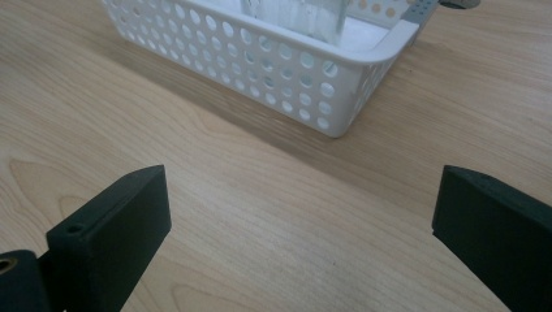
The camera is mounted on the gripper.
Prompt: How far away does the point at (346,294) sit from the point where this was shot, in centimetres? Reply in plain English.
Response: The depth of the point at (346,294) is 14.3 centimetres.

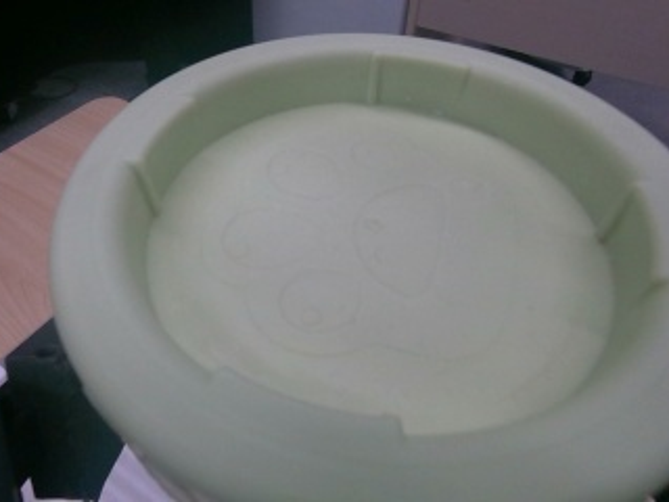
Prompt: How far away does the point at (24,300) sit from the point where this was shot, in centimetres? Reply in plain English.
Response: The depth of the point at (24,300) is 33.8 centimetres.

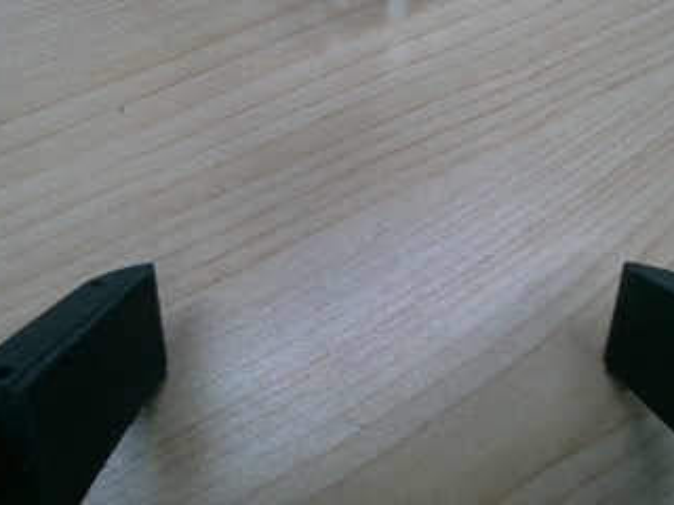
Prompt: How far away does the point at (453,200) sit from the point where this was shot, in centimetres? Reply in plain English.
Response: The depth of the point at (453,200) is 11.5 centimetres.

